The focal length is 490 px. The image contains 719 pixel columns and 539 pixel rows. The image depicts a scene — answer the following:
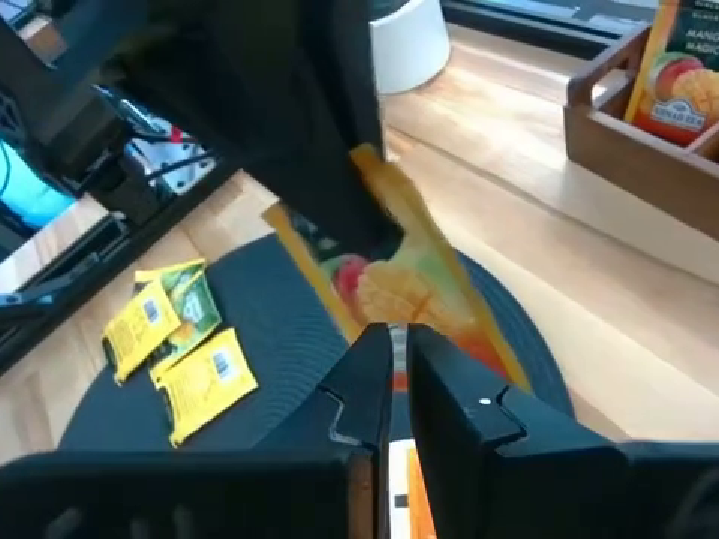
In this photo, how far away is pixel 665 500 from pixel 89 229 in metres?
0.58

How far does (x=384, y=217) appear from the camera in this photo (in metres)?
0.12

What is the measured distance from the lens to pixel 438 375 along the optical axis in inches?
3.15

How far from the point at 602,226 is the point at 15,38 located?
42.9 centimetres

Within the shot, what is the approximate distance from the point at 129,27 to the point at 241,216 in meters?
0.39

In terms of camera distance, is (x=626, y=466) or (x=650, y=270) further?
(x=650, y=270)

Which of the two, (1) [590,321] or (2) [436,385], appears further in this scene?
(1) [590,321]

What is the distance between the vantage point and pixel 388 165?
0.12 m

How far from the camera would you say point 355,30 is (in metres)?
0.11

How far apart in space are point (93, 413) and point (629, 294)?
40.3 centimetres

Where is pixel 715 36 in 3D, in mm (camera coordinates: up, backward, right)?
(136, -280, 207)

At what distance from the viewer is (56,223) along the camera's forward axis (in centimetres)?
58.7

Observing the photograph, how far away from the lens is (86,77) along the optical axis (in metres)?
0.10

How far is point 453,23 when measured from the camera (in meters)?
0.50

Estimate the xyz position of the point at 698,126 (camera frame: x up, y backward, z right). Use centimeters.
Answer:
(8.9, -30.0, 21.2)

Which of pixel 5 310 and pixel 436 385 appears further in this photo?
pixel 5 310

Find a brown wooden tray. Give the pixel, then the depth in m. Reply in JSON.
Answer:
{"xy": [602, 105], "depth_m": 0.325}

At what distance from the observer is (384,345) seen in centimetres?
9.3

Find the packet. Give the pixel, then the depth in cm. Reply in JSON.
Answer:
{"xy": [408, 285], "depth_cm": 12.9}
